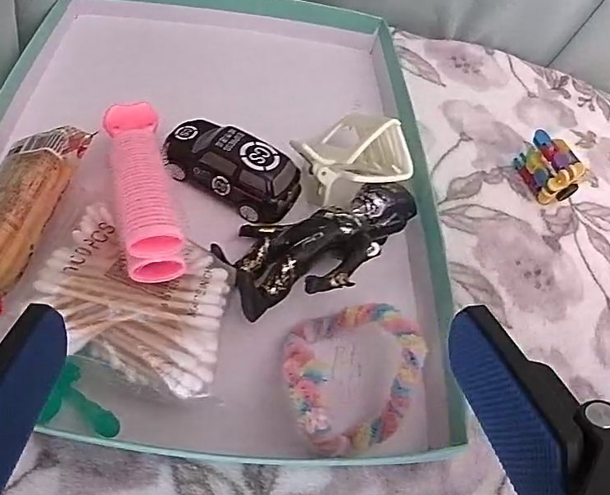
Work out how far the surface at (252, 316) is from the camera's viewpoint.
Roughly 20.1 centimetres.
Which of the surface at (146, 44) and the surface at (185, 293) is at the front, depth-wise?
That would be the surface at (185, 293).
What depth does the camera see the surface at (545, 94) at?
The depth is 37.6 centimetres.
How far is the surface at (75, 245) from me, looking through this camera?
Roughly 18.7 centimetres from the viewpoint.
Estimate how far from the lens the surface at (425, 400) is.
I'd say 21.3 centimetres.
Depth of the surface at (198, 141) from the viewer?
Depth: 23.7 centimetres.
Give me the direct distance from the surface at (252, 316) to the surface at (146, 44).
approx 20.7 centimetres
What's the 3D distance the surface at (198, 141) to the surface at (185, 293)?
They're about 9.0 centimetres apart.
